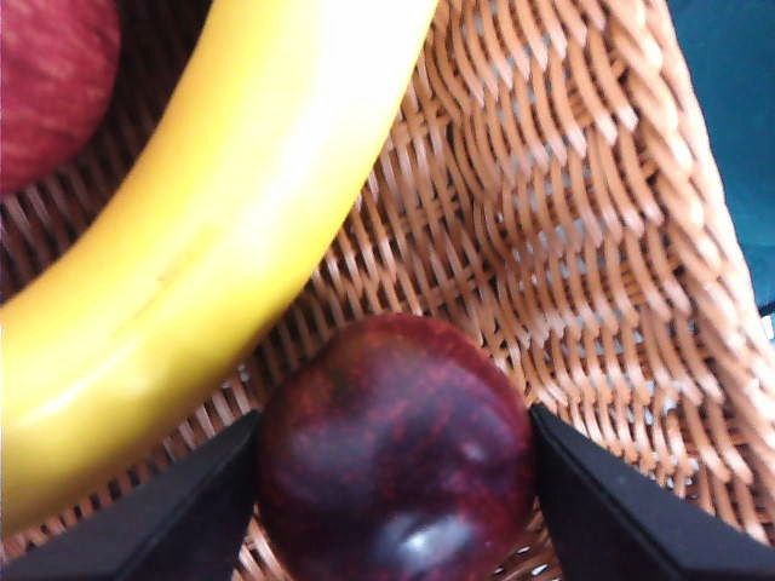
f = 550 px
Reading the picture as a north-up map, is the yellow banana further north than the plum?
=> yes
After applying np.flipud to the image, which would appear higher, the plum or the yellow banana?
=> the plum
To wedge a folded napkin into the gap between the red apple and the plum, which side of the red apple should it go against, from the camera's view: left or right?
=> right
Which image direction, right or left, takes a centred tool away from the yellow banana?
=> right
From the camera's view, which side of the red apple, right or left, is farther from the gripper?
=> left
To give the plum more sideways clearance from the yellow banana, which way should the plum be slid in the image, right or left?
=> right
